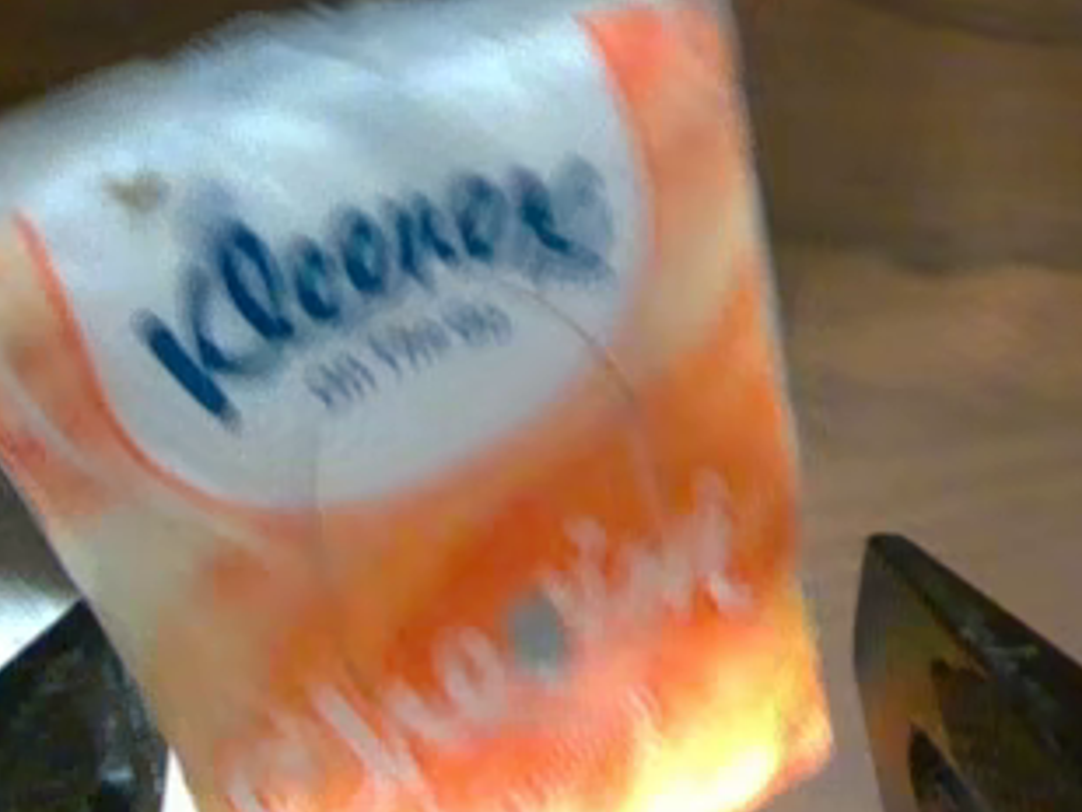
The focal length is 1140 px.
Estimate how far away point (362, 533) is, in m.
0.072
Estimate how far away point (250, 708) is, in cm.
7.3
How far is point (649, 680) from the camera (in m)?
0.086
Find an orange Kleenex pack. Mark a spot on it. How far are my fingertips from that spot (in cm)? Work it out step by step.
Where the fingertips would meet: at (481, 660), depth: about 9.5 cm
Orange Kleenex pack: at (348, 285), depth: about 6.9 cm
Forward = object depth - fingertip depth = 6.9 - 9.5 = -2.6 cm
Right of the fingertips: about -0.8 cm
Down from the fingertips: about -3.2 cm
Distance = sqrt(forward^2 + right^2 + down^2) = sqrt((-2.6)^2 + (-0.8)^2 + (-3.2)^2) = 4.2 cm
